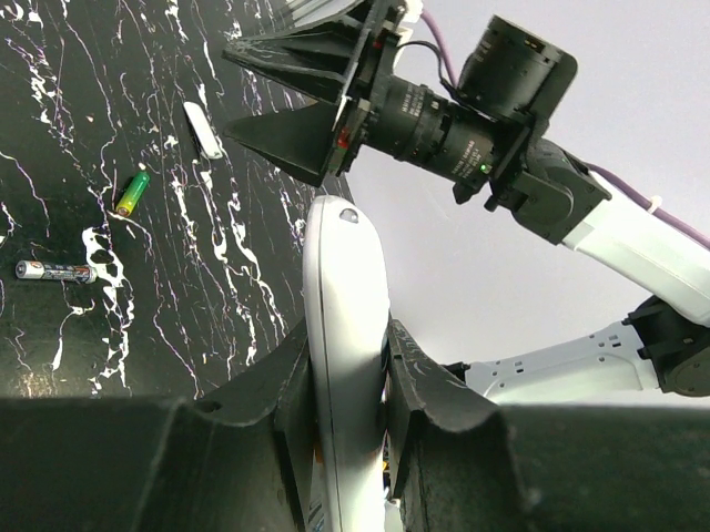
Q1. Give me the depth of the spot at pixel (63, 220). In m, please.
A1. The spot at pixel (63, 220) appears at a camera distance of 0.276m.

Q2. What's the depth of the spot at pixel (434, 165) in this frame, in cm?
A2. From where the picture was taken, the spot at pixel (434, 165) is about 33.9cm away.

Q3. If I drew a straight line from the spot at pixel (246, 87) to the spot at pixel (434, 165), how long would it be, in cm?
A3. Taking depth into account, the spot at pixel (246, 87) and the spot at pixel (434, 165) are 34.9cm apart.

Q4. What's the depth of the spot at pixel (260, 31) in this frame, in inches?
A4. The depth of the spot at pixel (260, 31) is 26.3in.

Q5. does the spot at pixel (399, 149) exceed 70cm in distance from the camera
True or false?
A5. False

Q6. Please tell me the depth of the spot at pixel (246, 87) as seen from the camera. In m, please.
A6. Along the camera's viewing axis, the spot at pixel (246, 87) is 0.569m out.

